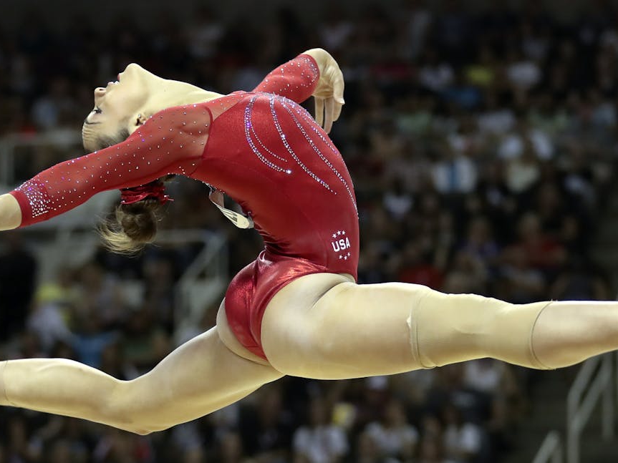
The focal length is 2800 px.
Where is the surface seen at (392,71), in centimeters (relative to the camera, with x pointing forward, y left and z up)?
(2539, -75, 145)

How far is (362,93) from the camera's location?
24.3m

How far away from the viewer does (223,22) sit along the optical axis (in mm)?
29777

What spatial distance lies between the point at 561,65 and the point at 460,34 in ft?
8.24

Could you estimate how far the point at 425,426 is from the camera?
1797 cm

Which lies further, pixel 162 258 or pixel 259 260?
pixel 162 258

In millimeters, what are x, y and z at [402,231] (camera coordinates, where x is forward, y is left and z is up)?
(21160, -708, 0)

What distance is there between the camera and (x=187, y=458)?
18481mm

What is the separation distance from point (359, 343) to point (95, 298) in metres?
14.6

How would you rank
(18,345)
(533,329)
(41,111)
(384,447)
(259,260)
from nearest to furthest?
(533,329)
(259,260)
(384,447)
(18,345)
(41,111)

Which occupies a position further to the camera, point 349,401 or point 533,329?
point 349,401

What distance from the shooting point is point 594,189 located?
21.8 metres

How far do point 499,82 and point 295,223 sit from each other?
1635 cm

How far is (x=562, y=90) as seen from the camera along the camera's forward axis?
23.2 meters

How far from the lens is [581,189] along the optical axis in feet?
70.2

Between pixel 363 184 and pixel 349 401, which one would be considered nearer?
pixel 349 401

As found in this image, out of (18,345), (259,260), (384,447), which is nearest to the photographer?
(259,260)

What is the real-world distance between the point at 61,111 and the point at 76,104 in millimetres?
202

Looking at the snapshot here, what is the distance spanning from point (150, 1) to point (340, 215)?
23.0 meters

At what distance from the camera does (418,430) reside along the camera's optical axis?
1838 centimetres

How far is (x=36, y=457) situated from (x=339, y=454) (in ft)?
7.88

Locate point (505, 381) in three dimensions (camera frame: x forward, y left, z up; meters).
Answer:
(18.96, -1.33, -1.01)

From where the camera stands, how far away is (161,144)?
7.30m
